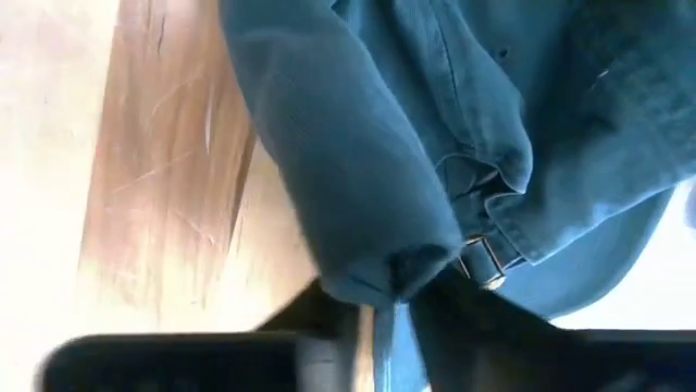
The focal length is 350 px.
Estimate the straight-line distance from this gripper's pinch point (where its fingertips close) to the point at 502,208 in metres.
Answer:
0.05

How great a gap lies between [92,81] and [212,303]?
0.08 meters

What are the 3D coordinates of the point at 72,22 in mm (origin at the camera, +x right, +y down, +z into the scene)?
(-72, -44, 89)

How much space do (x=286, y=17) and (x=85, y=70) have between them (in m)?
0.06

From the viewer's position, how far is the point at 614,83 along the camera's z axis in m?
0.13

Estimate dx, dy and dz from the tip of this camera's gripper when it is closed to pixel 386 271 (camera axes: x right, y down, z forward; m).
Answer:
(-0.003, -0.001, -0.025)

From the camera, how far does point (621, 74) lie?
0.425 feet

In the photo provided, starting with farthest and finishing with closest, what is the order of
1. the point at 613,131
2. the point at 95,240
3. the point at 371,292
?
the point at 613,131, the point at 95,240, the point at 371,292

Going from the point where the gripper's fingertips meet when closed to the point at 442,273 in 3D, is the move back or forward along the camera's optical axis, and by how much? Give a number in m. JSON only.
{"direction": "back", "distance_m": 0.027}

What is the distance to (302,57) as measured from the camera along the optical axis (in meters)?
0.09

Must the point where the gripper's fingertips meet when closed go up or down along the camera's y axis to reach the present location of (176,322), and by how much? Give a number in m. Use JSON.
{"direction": "down", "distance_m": 0.026}

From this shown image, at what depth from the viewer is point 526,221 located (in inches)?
5.21

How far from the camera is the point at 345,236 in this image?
0.08 meters

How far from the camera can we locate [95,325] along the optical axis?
11.3 centimetres

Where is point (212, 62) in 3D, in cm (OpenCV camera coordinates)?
(-4.2, -4.0, 10.3)

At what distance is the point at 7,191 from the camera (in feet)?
0.30

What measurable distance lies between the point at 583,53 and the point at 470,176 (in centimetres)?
6.4

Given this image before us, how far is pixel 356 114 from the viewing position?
88 mm

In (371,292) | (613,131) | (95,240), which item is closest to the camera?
(371,292)

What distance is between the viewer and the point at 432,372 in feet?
0.27

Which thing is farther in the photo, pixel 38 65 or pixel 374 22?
pixel 374 22

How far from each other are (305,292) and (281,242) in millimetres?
62

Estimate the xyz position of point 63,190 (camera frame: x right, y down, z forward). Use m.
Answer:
(-0.083, -0.002, 0.100)

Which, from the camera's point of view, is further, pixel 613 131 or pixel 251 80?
pixel 613 131

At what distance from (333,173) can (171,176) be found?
59 millimetres

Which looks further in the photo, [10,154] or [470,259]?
[470,259]

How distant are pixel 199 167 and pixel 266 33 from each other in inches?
1.90
